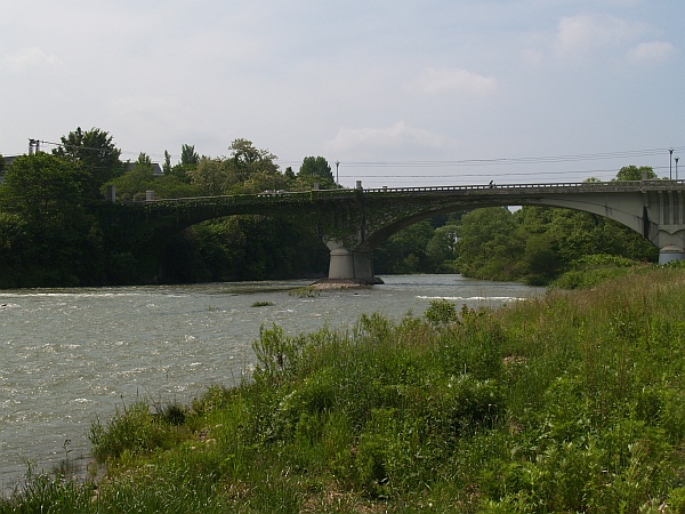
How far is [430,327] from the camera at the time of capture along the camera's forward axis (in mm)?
15578

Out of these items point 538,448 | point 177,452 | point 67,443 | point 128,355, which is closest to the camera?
point 538,448

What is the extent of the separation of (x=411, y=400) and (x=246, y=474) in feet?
7.86

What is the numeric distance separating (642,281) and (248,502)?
2211cm

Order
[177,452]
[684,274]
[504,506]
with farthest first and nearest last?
[684,274] → [177,452] → [504,506]

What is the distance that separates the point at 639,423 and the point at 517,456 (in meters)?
1.22

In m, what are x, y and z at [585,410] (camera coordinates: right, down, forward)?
(2.59, 1.64, 7.95)

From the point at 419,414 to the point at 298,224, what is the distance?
6511 cm

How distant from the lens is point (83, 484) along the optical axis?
740 cm

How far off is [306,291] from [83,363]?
34012 millimetres

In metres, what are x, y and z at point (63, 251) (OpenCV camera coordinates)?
(-24.81, -0.46, 66.12)

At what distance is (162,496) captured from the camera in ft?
21.8

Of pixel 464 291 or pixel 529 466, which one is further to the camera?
pixel 464 291

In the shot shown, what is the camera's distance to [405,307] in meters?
35.9

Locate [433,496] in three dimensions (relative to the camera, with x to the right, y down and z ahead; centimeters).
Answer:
(82, 216, 673)

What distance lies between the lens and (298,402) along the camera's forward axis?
31.3 feet

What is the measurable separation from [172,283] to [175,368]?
62384 millimetres

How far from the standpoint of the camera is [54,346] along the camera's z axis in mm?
21594

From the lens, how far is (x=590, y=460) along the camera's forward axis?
643cm

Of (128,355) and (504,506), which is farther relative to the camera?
(128,355)

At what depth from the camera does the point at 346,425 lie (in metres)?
8.80

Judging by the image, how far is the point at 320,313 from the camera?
33375mm

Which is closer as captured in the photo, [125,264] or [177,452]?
[177,452]
